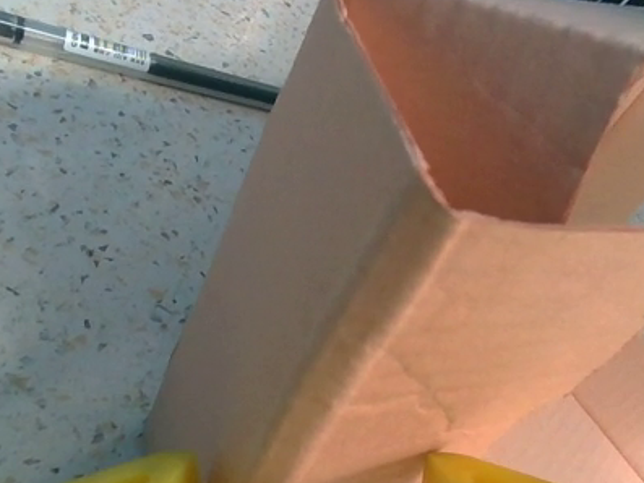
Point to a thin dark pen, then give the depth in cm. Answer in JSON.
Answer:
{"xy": [115, 49], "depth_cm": 19.2}

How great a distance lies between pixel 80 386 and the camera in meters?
0.132

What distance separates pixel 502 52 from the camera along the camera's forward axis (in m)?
0.079

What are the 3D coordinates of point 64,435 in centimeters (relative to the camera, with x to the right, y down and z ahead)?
(-5.2, 3.9, 12.5)

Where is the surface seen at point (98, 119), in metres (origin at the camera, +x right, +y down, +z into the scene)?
(-0.065, -0.036, 0.182)

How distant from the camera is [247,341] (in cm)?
8.9

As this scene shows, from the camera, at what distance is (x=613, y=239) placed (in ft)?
0.218

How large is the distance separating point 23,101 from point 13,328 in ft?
0.231

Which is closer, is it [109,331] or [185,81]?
[109,331]

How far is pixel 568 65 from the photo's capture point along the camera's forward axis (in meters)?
0.075

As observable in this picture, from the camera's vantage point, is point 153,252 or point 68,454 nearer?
point 68,454

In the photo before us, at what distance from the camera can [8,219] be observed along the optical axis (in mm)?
147

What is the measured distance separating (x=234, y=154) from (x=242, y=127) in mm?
16

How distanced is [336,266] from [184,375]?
0.059m

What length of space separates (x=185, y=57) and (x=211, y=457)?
166 millimetres

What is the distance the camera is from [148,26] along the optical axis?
0.222 m

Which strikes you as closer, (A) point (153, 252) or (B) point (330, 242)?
(B) point (330, 242)

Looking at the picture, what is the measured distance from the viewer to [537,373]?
0.289 feet

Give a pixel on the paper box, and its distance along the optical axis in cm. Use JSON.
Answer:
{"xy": [432, 287], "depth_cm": 6.0}
